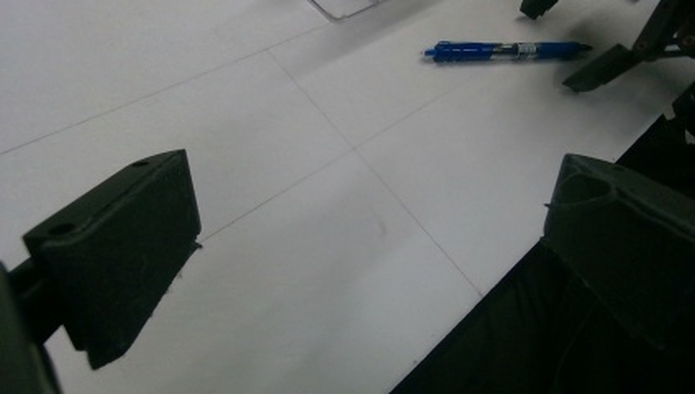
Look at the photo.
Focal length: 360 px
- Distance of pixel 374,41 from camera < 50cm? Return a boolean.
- True
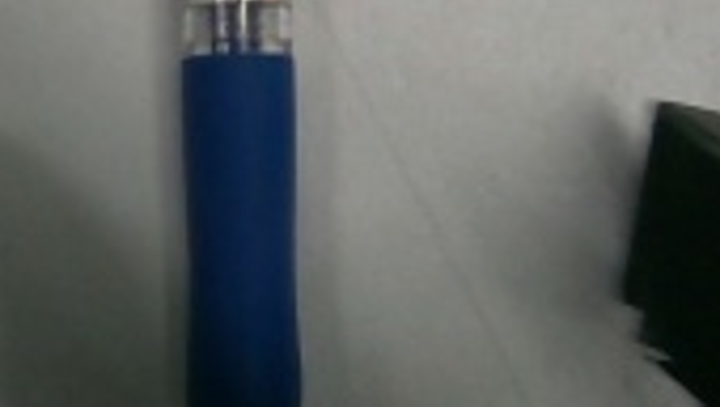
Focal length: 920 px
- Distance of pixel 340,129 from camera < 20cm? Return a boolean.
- True
